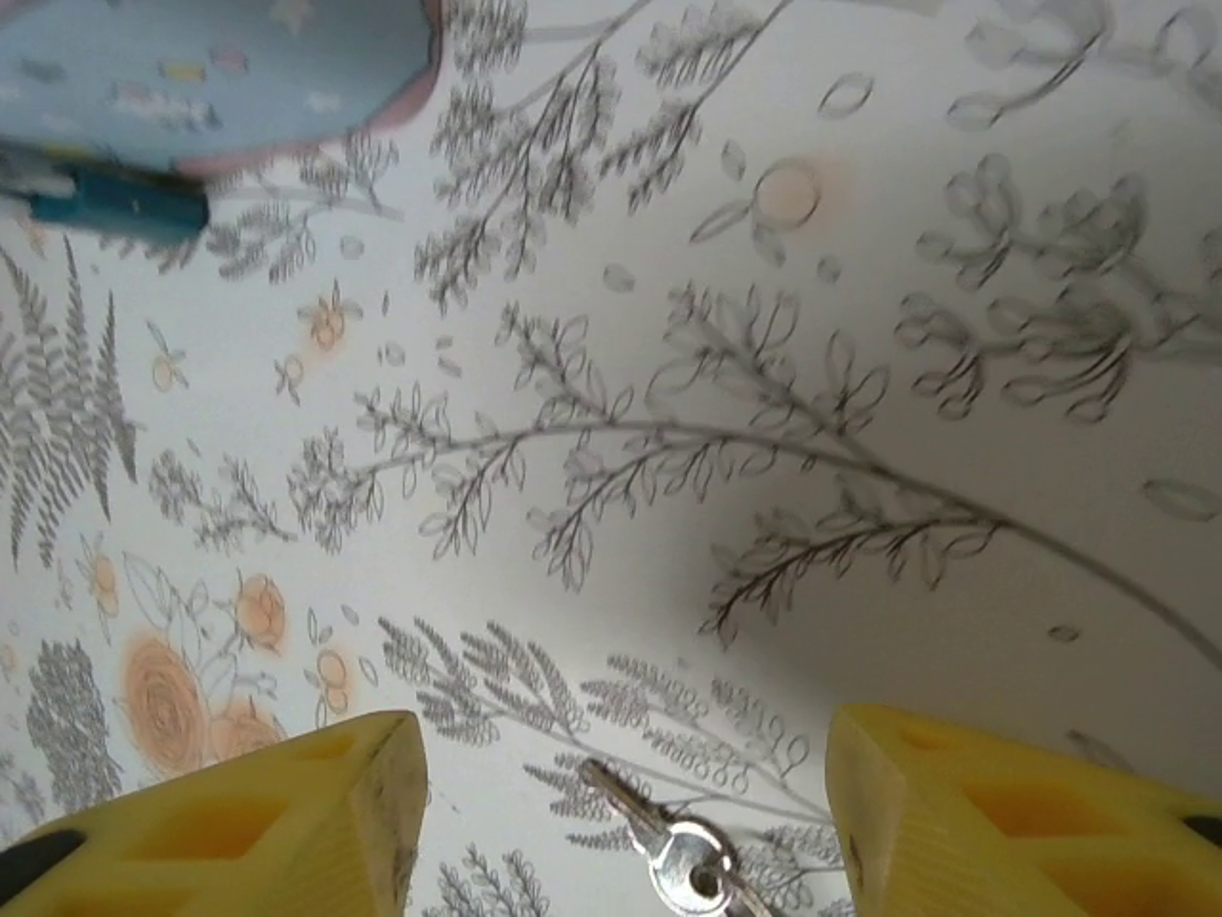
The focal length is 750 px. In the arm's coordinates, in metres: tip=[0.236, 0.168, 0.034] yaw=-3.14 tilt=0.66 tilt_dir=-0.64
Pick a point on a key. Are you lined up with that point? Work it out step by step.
Key: pixel (659, 841)
Where the gripper would land if it went straight down: (705, 684)
Offset right in the picture ≈ -0.009 m
Offset up in the picture ≈ -0.028 m
Picture right, in the arm's axes = (cos(yaw), sin(yaw)) = (cos(-3.14), sin(-3.14)) = (-1.000, -0.002)
Picture up, in the arm's axes = (-sin(yaw), cos(yaw)) = (0.002, -1.000)
Move = offset right × picture right + offset up × picture up = -0.009 × (-1.000, -0.002) + (-0.028) × (0.002, -1.000) = (0.009, 0.028) m
New position = tip + move = (0.236, 0.168) + (0.009, 0.028) = (0.245, 0.196) m
Distance to move = √(0.009² + 0.028²) = 0.029 m
Lined up (within 0.02 m)? 0.029 ≥ 0.02, so no
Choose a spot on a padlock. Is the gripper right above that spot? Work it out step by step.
Padlock: pixel (115, 201)
Where the gripper would land if it went straight down: (705, 684)
Offset right in the picture ≈ -0.123 m
Offset up in the picture ≈ 0.087 m
Picture right, in the arm's axes = (cos(yaw), sin(yaw)) = (cos(-3.14), sin(-3.14)) = (-1.000, -0.002)
Picture up, in the arm's axes = (-sin(yaw), cos(yaw)) = (0.002, -1.000)
Move = offset right × picture right + offset up × picture up = -0.123 × (-1.000, -0.002) + 0.087 × (0.002, -1.000) = (0.123, -0.087) m
New position = tip + move = (0.236, 0.168) + (0.123, -0.087) = (0.359, 0.081) m
Distance to move = √(0.123² + (-0.087)²) = 0.151 m
Lined up (within 0.02 m)? 0.151 ≥ 0.02, so no
